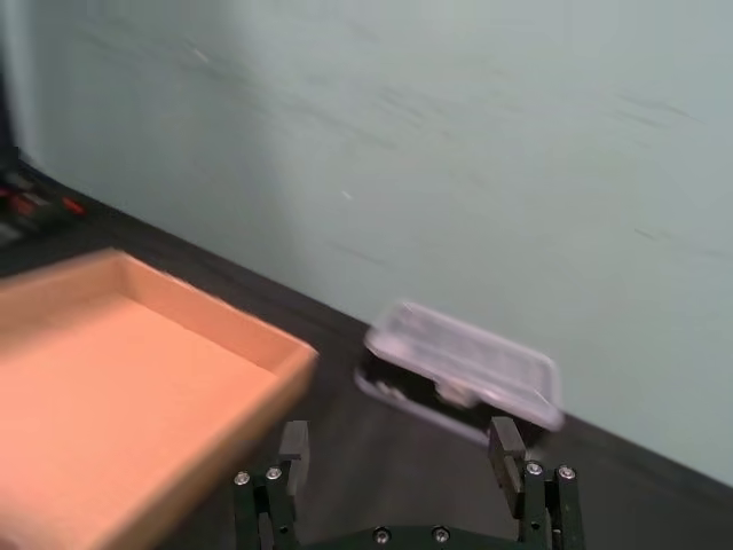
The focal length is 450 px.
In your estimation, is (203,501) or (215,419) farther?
(215,419)

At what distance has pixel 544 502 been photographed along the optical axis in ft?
0.407

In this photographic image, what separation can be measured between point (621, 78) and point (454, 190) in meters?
0.242

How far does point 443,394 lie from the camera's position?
351 millimetres

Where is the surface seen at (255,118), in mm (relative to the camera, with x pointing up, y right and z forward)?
(261, -182, 745)

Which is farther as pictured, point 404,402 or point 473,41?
point 473,41

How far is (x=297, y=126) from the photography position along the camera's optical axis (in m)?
0.720

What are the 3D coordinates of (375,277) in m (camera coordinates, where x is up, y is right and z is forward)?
(-0.003, 0.015, 0.747)

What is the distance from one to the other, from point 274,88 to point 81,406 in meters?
0.575

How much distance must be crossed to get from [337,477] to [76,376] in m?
0.193

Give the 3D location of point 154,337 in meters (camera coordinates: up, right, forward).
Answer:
(-0.050, -0.173, 0.367)

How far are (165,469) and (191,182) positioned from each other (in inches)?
26.38

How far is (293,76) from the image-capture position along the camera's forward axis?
27.46 inches

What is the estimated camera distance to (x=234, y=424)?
10.28 inches

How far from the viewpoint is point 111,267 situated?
0.388 m

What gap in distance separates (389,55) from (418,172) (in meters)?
0.168

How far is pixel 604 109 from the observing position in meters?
0.552

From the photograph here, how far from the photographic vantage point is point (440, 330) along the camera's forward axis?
1.310 ft

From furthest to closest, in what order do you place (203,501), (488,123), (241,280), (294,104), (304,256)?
(304,256), (294,104), (488,123), (241,280), (203,501)

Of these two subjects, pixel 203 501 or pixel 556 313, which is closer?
pixel 203 501

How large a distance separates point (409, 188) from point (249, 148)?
0.954 feet

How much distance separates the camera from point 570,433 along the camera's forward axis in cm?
40.5

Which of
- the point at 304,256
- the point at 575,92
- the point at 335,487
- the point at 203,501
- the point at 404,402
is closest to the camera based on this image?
the point at 203,501
